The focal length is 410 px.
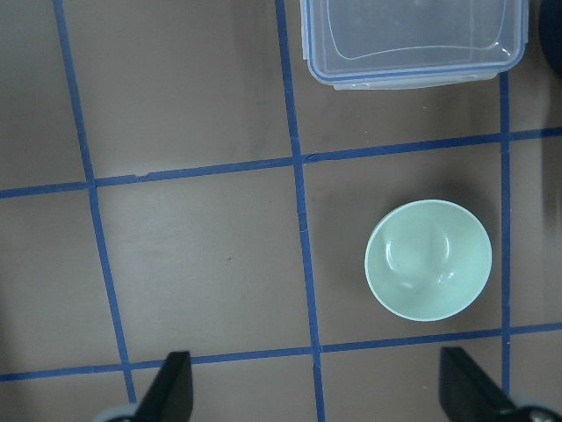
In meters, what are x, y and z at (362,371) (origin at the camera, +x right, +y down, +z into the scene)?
(0.101, 0.204, 0.519)

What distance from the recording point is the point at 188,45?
0.450 metres

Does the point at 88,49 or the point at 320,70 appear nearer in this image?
the point at 320,70

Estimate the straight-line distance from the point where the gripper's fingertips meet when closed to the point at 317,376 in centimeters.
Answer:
39.5

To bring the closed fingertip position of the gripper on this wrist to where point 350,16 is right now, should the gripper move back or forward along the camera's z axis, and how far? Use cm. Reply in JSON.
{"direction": "forward", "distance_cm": 21.4}

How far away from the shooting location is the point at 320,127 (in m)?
0.463

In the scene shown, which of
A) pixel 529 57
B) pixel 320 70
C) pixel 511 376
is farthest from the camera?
pixel 511 376

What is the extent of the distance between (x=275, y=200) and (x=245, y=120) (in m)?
0.099

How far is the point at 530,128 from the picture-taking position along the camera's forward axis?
0.458 meters

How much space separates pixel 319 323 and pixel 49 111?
1.329 ft

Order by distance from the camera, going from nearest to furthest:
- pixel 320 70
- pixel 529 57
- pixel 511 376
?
pixel 320 70
pixel 529 57
pixel 511 376

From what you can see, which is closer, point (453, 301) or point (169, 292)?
point (453, 301)

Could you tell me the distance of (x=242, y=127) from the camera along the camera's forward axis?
0.465 m

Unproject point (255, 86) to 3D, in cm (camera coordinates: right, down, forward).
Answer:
(-3.0, -13.9, 45.6)

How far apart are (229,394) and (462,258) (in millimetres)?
335

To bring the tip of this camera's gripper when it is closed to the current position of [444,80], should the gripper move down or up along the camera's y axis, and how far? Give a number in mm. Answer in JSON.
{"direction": "up", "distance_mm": 181}

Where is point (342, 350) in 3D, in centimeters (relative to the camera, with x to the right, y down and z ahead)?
(7.6, 17.5, 51.5)

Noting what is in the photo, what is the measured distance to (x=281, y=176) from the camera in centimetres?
47.5

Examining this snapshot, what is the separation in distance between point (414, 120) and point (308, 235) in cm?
17.7

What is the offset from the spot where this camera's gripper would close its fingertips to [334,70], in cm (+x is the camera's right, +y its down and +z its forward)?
(3.6, -18.8, 22.0)

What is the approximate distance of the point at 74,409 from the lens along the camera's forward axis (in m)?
0.539

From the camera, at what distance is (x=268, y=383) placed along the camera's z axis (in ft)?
1.724

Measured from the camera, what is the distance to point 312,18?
37.0cm

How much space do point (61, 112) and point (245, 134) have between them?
21.2 cm

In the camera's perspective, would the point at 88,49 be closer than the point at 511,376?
Yes

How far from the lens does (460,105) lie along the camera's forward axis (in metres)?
0.455

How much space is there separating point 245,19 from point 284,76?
0.072m
